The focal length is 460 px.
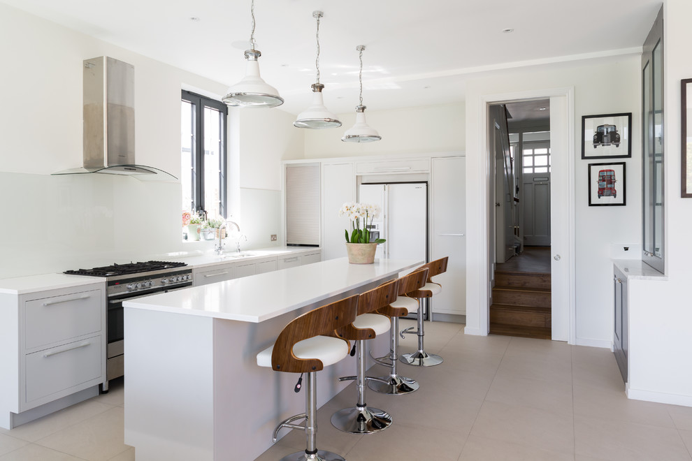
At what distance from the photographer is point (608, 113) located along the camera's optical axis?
455 centimetres

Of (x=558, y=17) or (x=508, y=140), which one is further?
(x=508, y=140)

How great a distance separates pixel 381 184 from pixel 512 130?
14.8 ft

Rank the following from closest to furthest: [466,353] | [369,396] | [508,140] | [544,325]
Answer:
[369,396]
[466,353]
[544,325]
[508,140]

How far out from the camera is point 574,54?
4.50m

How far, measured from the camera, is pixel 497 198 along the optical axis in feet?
22.1

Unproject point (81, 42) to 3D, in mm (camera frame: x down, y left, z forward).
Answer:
(-1554, 2190, 3832)

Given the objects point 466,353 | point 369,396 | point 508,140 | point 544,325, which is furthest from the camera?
point 508,140

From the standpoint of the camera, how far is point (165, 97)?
4.65 meters

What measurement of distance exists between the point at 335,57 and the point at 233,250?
8.47 feet

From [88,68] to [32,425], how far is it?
2703 millimetres

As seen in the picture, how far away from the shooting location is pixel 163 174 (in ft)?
14.5

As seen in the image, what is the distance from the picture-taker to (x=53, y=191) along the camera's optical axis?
142 inches

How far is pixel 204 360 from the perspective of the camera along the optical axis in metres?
2.22

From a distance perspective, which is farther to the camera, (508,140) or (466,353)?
(508,140)

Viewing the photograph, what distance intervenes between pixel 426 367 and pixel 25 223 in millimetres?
3376

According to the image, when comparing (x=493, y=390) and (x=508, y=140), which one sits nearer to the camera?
(x=493, y=390)

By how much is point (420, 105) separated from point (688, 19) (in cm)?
333

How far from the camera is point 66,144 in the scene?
371 cm

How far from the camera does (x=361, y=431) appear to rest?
2.80 meters

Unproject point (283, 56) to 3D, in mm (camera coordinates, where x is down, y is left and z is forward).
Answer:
(-1674, 603, 4461)

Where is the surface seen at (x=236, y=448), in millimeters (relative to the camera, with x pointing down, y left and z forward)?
(1111, 558, 2361)

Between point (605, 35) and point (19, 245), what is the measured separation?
5.02 metres
